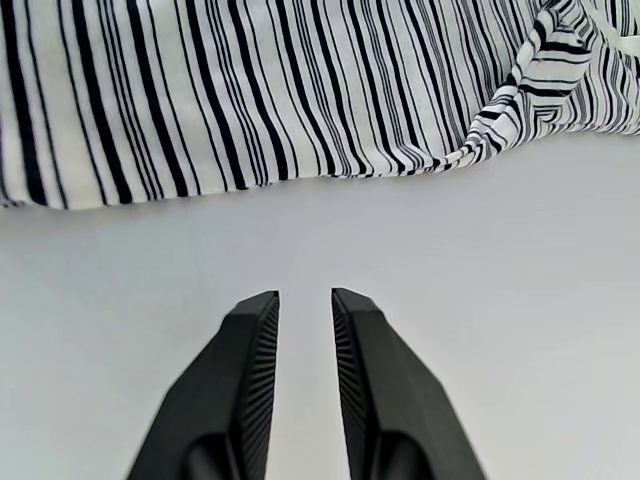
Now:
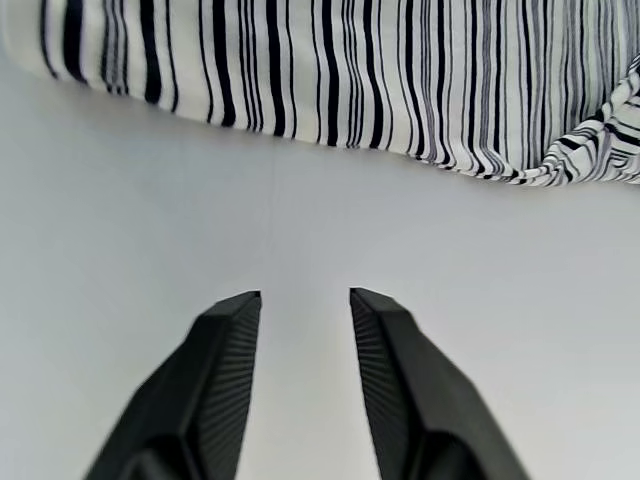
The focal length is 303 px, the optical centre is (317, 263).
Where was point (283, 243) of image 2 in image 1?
[229, 287]
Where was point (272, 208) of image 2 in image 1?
[210, 257]
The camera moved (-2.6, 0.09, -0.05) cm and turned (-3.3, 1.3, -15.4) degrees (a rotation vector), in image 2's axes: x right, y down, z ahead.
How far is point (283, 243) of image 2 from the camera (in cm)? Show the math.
Match in image 1: (229, 287)
Lens distortion: small
Without the rotation = (229, 287) rotated by (3.3, -1.3, 15.4) degrees = (221, 245)
Disparity in x = 221 − 283 = -62 px
Pixels from centre = 221 − 317 = -96 px
Depth = (focal length × move right − pixels from centre × move ahead) / disparity = (303 × (-2.6) − (-96) × (-0.05)) / (-62) = (-787.8 − 4.8) / (-62) = -792.6 / (-62) = 12.8 cm
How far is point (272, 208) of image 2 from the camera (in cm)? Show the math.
Match in image 1: (210, 257)
Lens distortion: small
Without the rotation = (210, 257) rotated by (3.3, -1.3, 15.4) degrees = (210, 210)
Disparity in x = 210 − 272 = -62 px
Pixels from centre = 210 − 317 = -107 px
Depth = (focal length × move right − pixels from centre × move ahead) / disparity = (303 × (-2.6) − (-107) × (-0.05)) / (-62) = (-787.8 − 5.35) / (-62) = -793.15 / (-62) = 12.8 cm
